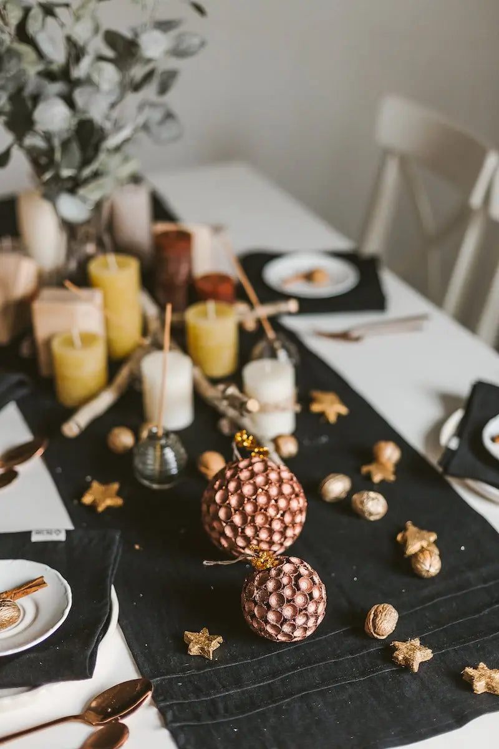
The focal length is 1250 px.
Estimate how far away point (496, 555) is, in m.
1.34
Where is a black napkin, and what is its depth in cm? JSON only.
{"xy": [331, 304], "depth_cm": 176.8}
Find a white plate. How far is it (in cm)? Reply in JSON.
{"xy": [306, 264], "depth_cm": 188.5}
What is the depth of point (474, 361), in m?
1.65
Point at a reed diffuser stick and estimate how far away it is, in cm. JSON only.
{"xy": [164, 371], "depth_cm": 140.2}
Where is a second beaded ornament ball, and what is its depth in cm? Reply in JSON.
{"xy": [254, 506], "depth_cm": 128.7}
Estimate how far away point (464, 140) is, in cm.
198.2
